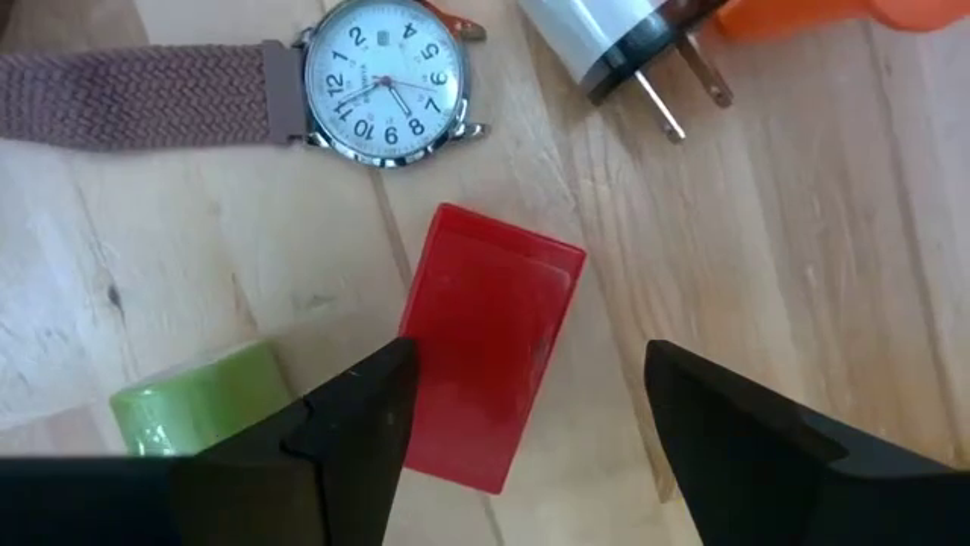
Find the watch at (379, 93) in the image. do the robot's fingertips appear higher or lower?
lower

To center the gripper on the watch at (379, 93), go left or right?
left

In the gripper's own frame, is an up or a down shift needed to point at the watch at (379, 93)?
up

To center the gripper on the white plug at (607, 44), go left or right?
right

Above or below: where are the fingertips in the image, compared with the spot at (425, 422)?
above

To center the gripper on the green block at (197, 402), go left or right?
left

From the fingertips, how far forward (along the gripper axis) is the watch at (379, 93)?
approx. 2.5 centimetres

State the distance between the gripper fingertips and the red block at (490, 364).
approx. 1.0 centimetres

